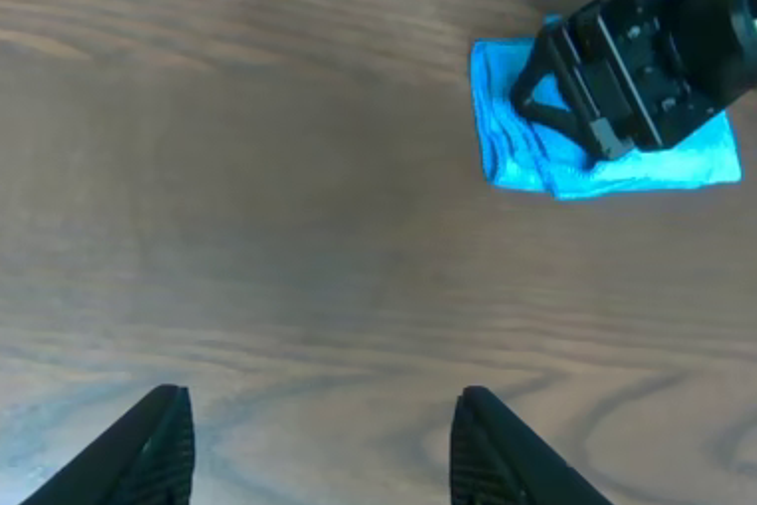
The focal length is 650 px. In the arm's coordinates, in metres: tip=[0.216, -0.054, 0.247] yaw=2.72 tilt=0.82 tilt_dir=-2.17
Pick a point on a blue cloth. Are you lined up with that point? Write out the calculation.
Blue cloth: pixel (535, 160)
Where the gripper would land if lowered straight down: (220, 421)
Gap right in the picture: about 0.179 m
Gap up in the picture: about 0.150 m
Picture right, in the arm's axes = (cos(yaw), sin(yaw)) = (cos(2.72), sin(2.72)) = (-0.912, 0.409)
Picture up, in the arm's axes = (-sin(yaw), cos(yaw)) = (-0.409, -0.912)
Move = gap right * picture right + gap up * picture up = 0.179 * (-0.912, 0.409) + 0.150 * (-0.409, -0.912) = (-0.225, -0.064) m
New position = tip + move = (0.216, -0.054) + (-0.225, -0.064) = (-0.009, -0.118) m
Length of the move = sqrt((-0.225)^2 + (-0.064)^2) = 0.234 m
Lined up (within 0.02 m)? 0.234 >= 0.02, so no
